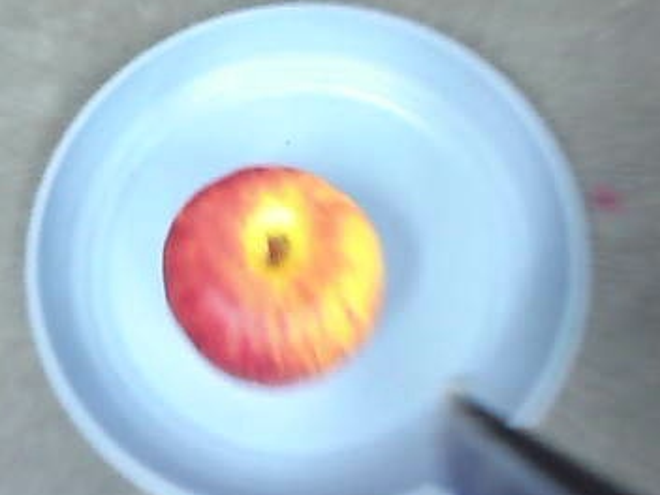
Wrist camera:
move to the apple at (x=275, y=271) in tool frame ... 2.1 centimeters right, 2.7 centimeters down, 12.3 centimeters forward
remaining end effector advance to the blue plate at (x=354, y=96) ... 22.7 centimeters
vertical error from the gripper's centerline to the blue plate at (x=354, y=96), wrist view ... 0.6 centimeters up
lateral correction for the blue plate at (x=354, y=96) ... 6.0 centimeters right
